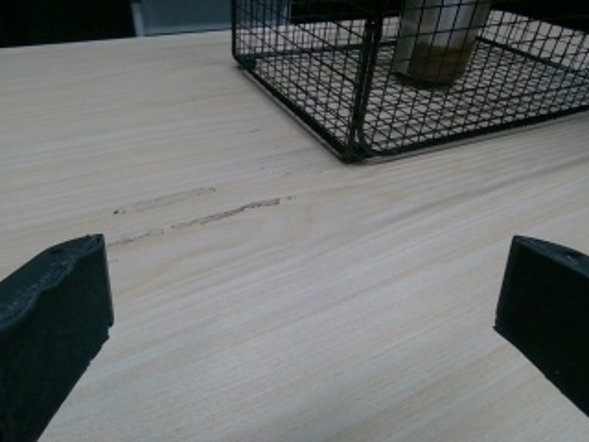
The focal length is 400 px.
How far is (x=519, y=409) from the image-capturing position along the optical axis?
0.470 feet

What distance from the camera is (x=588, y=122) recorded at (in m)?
0.341

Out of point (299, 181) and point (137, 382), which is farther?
point (299, 181)

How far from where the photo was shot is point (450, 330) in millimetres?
167

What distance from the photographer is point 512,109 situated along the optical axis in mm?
351

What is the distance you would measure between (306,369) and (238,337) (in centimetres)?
2.9

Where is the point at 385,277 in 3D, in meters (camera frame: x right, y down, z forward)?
(0.042, 0.026, 0.188)

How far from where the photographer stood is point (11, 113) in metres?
0.289

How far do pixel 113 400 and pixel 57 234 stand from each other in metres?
0.099

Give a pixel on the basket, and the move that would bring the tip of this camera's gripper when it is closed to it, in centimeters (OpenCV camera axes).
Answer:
[358,93], offset (3.3, -8.0, 11.4)

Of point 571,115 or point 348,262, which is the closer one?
point 348,262

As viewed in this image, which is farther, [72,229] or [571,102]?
[571,102]

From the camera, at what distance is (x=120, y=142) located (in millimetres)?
266

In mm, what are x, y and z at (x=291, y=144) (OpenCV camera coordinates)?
(-2, -53, 279)

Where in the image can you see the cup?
(435, 41)

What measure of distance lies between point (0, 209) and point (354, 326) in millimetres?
192

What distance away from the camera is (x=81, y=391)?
0.436 ft

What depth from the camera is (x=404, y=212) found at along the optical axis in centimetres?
22.8

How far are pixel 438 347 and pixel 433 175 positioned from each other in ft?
0.429
